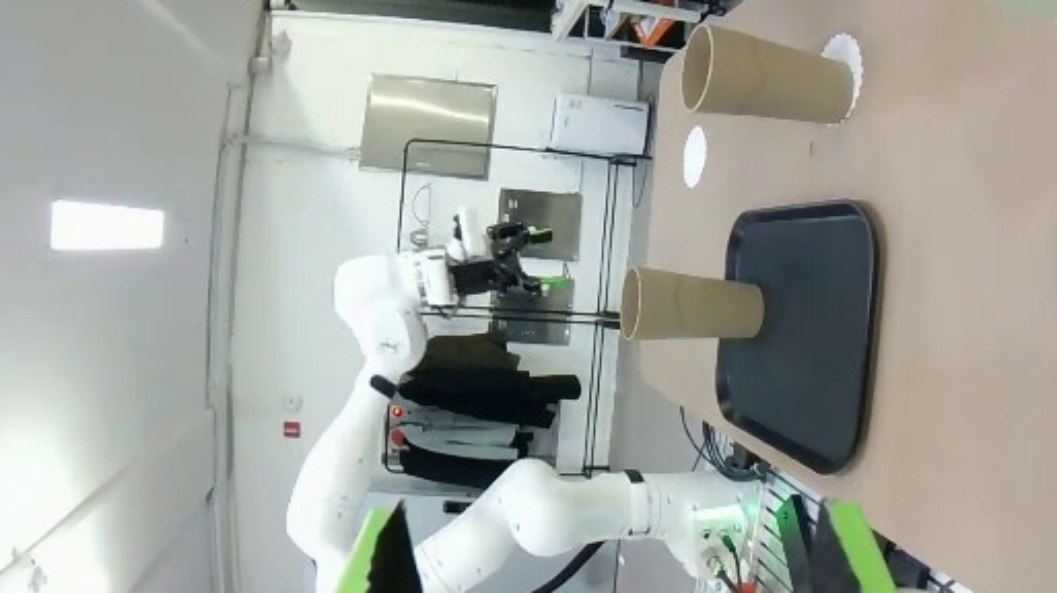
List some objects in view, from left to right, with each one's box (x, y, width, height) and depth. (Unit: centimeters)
brown paper cup: [620, 268, 144, 72], 81.7 cm
brown paper cup: [682, 25, 171, 99], 63.3 cm
white paper doily: [682, 126, 25, 61], 113.3 cm
black tray: [715, 202, 165, 272], 75.9 cm
white paper doily: [822, 33, 41, 88], 69.2 cm

